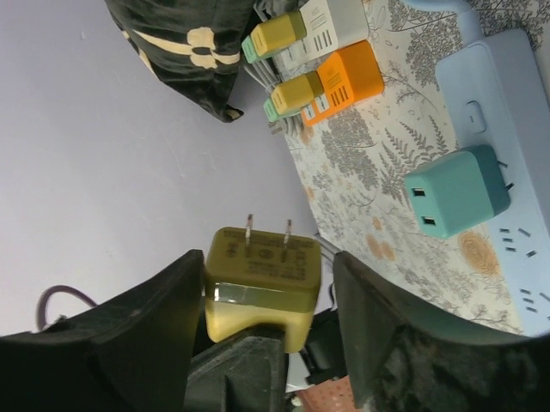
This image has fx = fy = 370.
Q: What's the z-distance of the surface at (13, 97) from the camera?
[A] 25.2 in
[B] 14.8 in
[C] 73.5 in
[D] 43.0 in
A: A
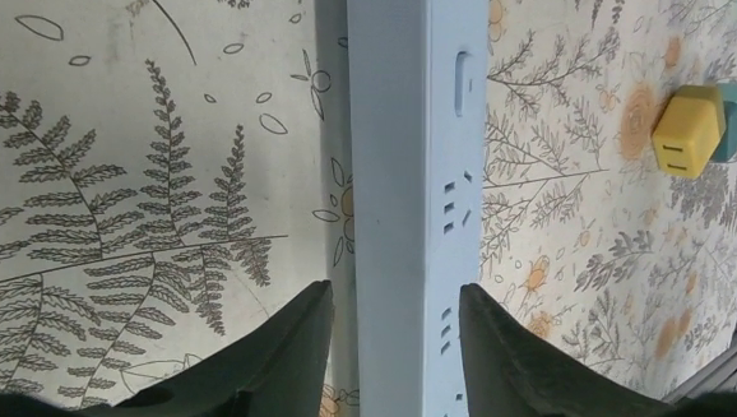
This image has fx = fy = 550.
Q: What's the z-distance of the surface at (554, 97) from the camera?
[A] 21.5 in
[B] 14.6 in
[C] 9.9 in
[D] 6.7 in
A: C
